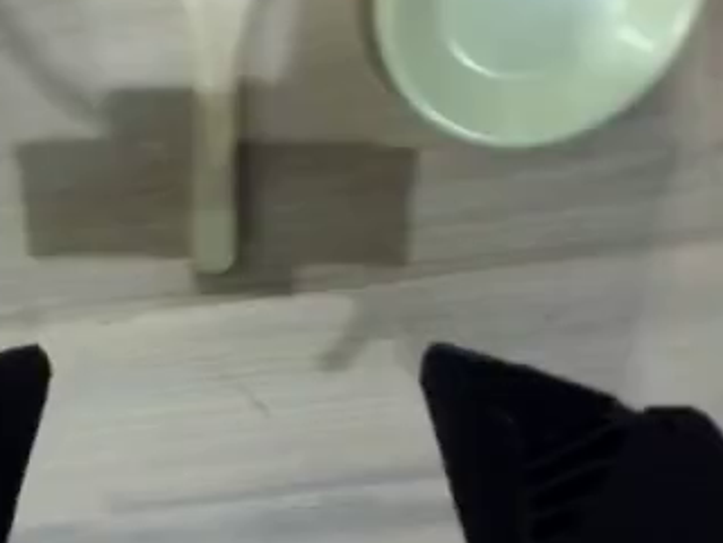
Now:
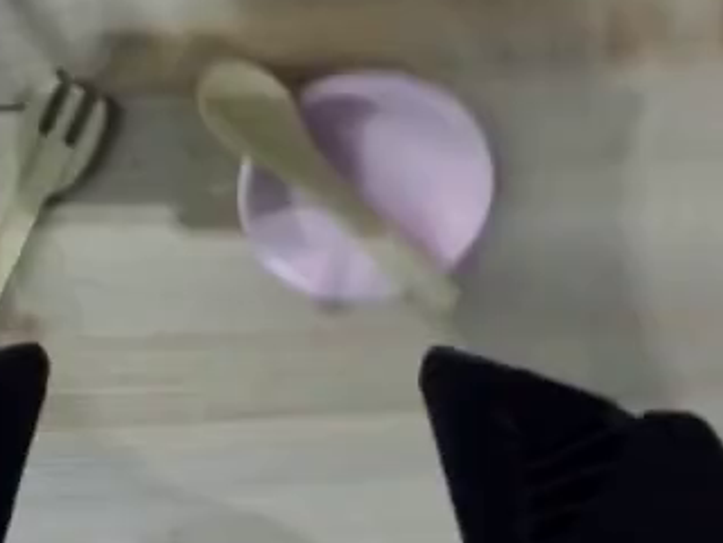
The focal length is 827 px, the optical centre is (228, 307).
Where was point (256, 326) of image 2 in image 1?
out of view
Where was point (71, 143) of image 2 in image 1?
out of view
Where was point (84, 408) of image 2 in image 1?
out of view
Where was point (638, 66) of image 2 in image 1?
out of view
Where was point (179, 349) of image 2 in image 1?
out of view
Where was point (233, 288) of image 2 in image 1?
out of view
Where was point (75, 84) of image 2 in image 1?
out of view
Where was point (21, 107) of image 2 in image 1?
out of view
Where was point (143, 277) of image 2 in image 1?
out of view
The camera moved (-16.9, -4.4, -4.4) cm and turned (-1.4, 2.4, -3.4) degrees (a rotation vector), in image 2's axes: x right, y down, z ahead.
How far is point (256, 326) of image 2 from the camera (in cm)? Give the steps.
Match in image 1: out of view, so can't triangulate
Depth ≈ 30.0 cm
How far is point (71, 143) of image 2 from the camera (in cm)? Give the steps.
Match in image 1: out of view, so can't triangulate
Depth ≈ 26.0 cm
